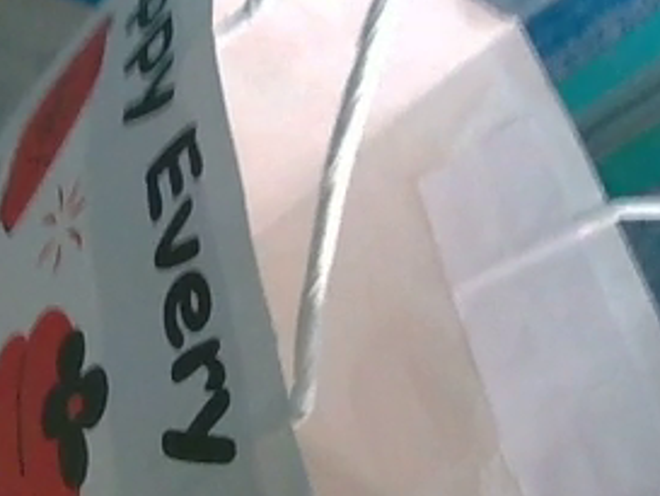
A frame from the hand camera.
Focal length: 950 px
deeper of the surface at (165, 112) and the surface at (508, 378): surface at (508, 378)
the surface at (313, 22) distance from viewpoint (mm): 262
estimated depth of the surface at (632, 54) (mm): 824
